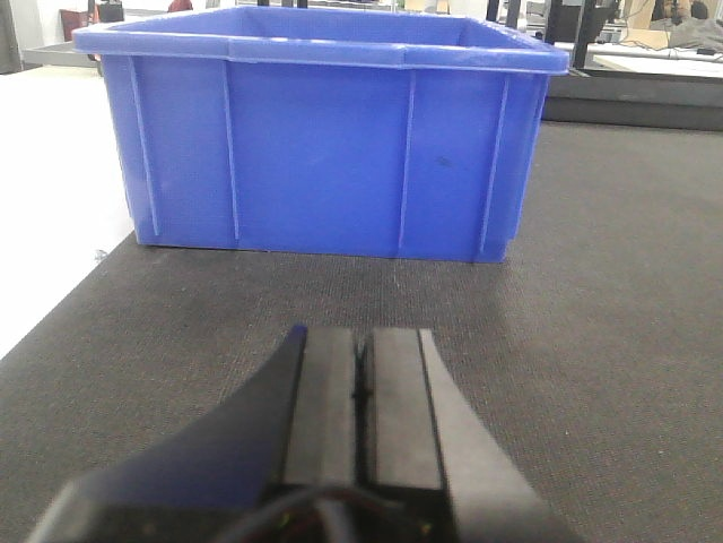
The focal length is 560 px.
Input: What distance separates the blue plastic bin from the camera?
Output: about 42.0 centimetres
